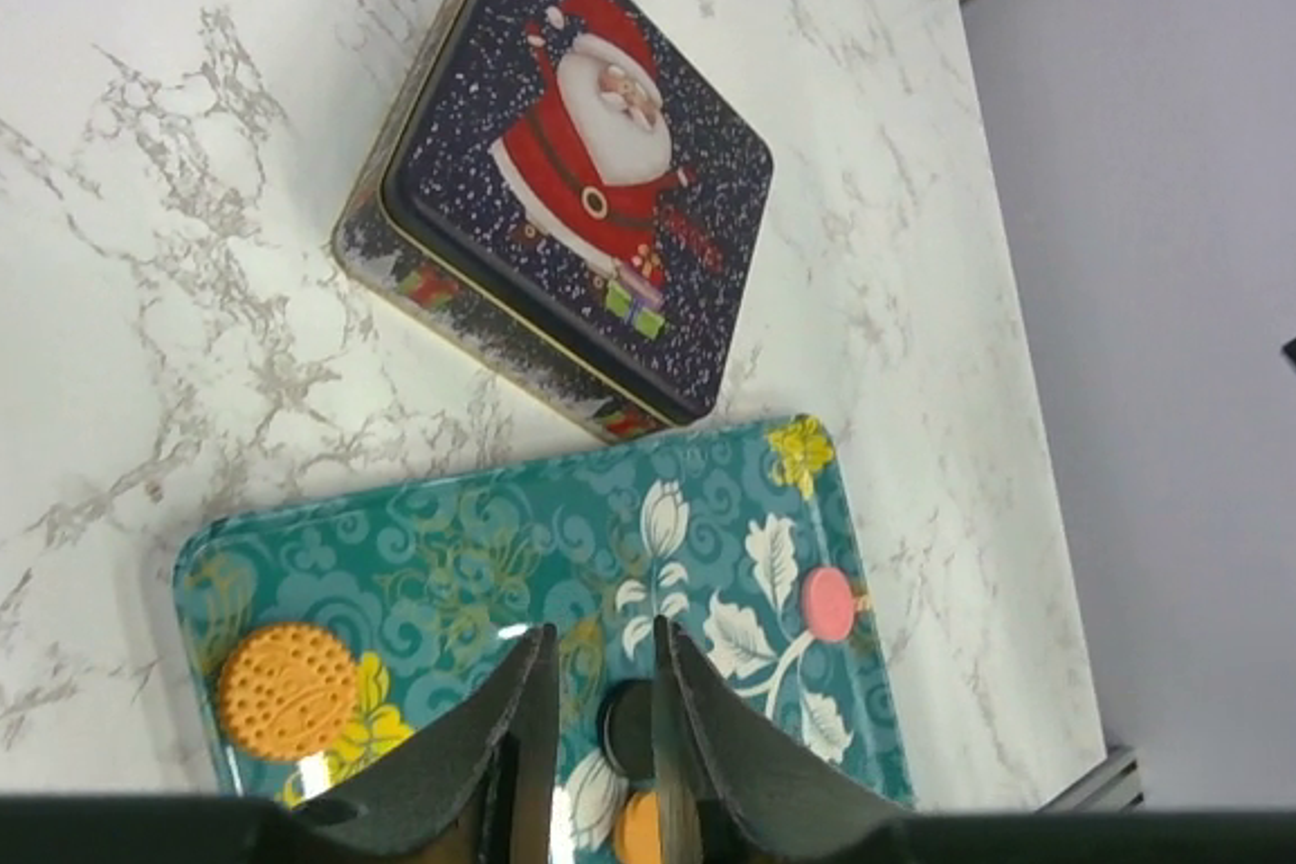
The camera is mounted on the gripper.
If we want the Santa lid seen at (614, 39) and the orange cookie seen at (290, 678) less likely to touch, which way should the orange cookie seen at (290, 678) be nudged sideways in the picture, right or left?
left

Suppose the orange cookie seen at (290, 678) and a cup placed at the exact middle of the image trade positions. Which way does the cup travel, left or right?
left

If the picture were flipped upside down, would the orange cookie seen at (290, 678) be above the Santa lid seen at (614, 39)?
yes

